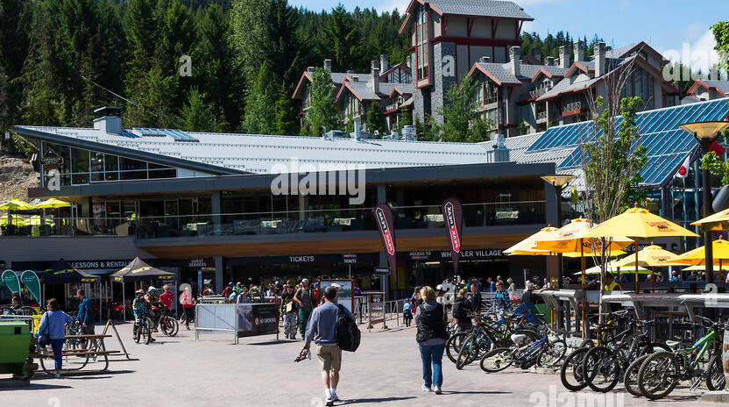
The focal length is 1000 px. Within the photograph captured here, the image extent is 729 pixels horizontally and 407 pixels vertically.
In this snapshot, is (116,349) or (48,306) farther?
(116,349)

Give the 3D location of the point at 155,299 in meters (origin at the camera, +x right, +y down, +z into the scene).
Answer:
(-6.51, 2.99, 30.98)

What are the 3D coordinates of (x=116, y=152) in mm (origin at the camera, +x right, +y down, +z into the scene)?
(-12130, -2515, 48795)

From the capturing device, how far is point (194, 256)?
47979 mm

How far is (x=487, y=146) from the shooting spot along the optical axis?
62.1 m

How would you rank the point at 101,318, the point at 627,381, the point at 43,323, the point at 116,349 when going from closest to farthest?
1. the point at 627,381
2. the point at 43,323
3. the point at 116,349
4. the point at 101,318

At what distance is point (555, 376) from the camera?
16787 mm

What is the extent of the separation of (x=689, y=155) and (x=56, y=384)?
37284 mm

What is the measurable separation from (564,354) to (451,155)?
138 ft

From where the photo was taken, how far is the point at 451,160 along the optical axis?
5741cm

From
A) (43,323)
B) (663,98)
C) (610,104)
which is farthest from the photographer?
(663,98)

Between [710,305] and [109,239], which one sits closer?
[710,305]

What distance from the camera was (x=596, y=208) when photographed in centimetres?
2966

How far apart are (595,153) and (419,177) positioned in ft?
59.3

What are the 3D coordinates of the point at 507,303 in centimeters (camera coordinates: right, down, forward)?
(416, 292, 2943)

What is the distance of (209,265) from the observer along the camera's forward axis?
1889 inches

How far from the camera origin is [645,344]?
46.9 feet

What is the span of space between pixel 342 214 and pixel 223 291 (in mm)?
8627

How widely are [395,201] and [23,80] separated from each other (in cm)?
4112

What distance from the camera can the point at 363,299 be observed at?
1399 inches

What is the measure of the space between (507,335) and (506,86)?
2427 inches

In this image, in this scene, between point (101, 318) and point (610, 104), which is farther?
point (101, 318)

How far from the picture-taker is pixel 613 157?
29.9 m
